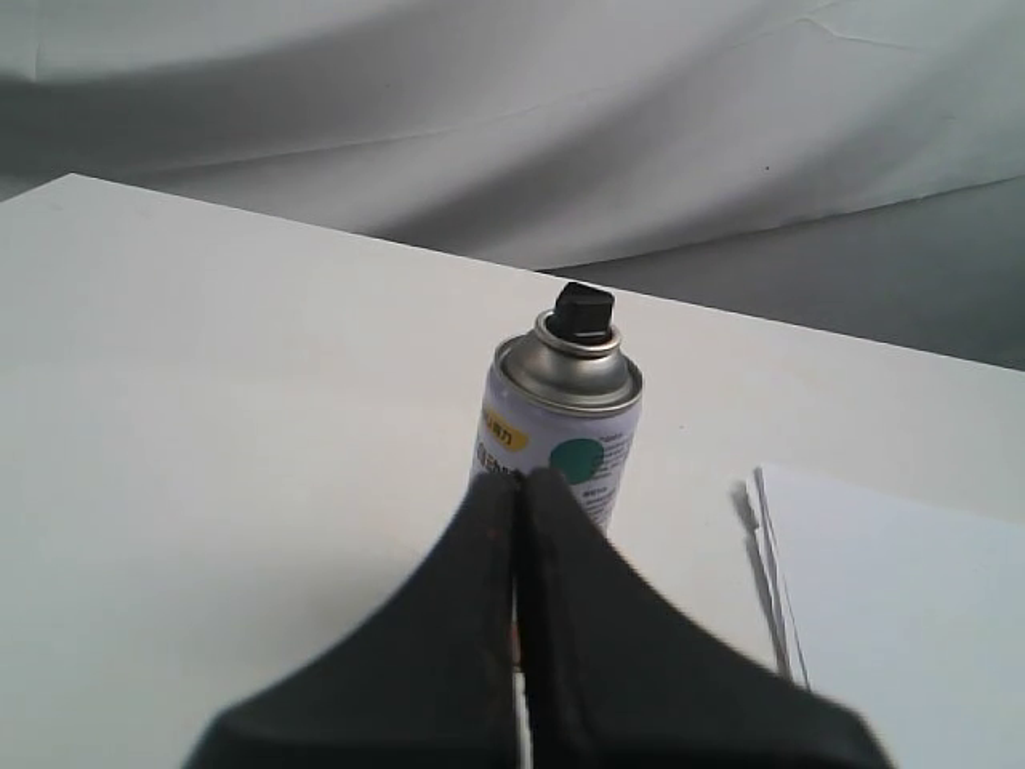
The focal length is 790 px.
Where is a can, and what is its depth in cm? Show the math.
Location: (561, 409)
Edge pixels: (486, 376), (636, 419)
Size in the image = sqrt((636 - 486)^2 + (419 - 376)^2) = 156 px
Actual size ≈ 5.7 cm
Depth = focal length * actual size / size in the image = 790 * 5.7 / 156 = 28.9 cm
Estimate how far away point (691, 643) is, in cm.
7.4
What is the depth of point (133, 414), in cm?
44.3
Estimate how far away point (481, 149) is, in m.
0.948
